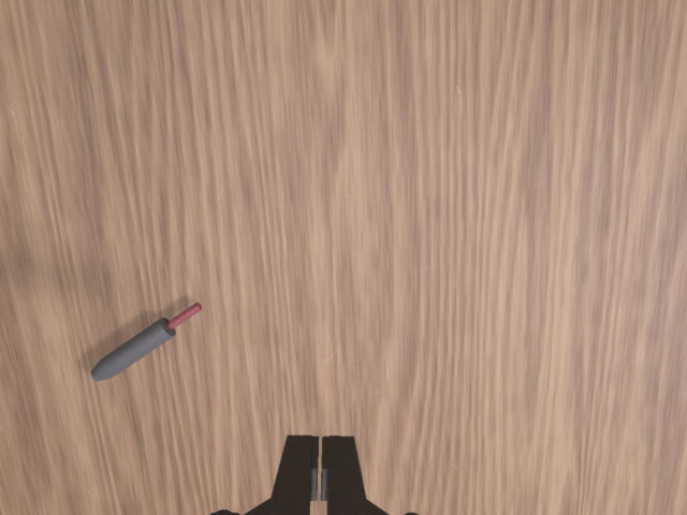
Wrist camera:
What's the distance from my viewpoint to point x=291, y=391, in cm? It's about 25.2 cm away.
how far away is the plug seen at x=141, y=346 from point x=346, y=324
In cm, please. Around 9.3 cm, point to point.
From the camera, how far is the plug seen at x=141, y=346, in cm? 23.1 cm or so.
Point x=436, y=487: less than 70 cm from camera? Yes
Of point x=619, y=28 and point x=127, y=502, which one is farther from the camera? The farther one is point x=127, y=502.
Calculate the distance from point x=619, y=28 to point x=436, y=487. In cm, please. Just about 23.3 cm.
